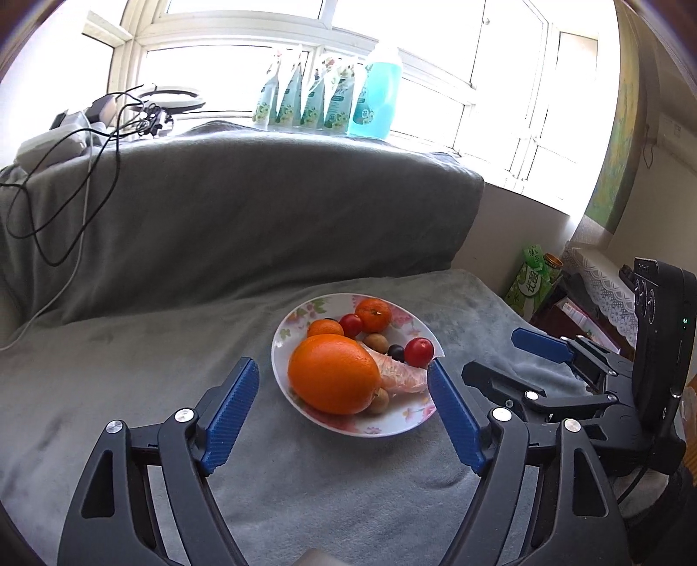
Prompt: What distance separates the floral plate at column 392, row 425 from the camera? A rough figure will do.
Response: The camera is 20cm from the floral plate at column 392, row 425.

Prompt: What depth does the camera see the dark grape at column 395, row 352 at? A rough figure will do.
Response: It's 27cm away.

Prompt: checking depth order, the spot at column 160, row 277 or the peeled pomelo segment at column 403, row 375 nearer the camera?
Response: The peeled pomelo segment at column 403, row 375 is in front.

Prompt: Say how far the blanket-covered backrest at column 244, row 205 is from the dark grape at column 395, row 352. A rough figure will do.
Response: The distance is about 23cm.

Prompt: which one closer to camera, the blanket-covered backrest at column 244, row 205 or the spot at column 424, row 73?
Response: the blanket-covered backrest at column 244, row 205

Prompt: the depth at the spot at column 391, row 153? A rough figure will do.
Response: The depth is 33cm.

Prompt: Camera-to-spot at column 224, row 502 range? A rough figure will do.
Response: 14cm.

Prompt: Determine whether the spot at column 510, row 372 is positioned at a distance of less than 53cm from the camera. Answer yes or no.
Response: yes

